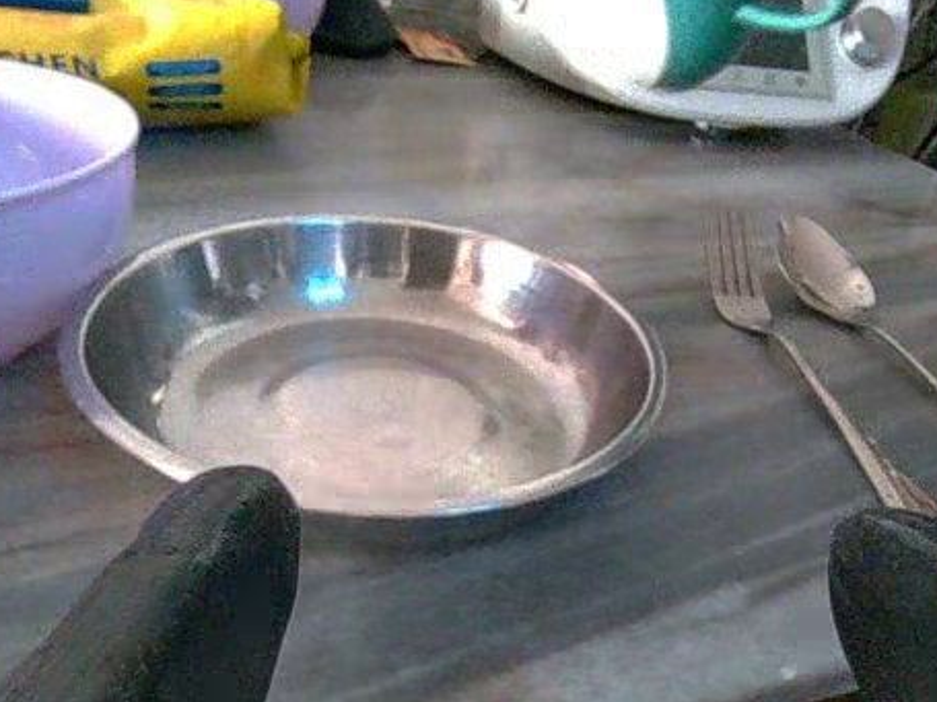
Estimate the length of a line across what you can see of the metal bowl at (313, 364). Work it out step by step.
True size: about 15.1 cm
Opposite edges: (62, 351), (662, 384)
Size in pixels = sqrt((662 - 62)^2 + (384 - 351)^2) = 601 px
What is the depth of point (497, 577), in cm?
19.9
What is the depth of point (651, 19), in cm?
51.5
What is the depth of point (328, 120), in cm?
46.7
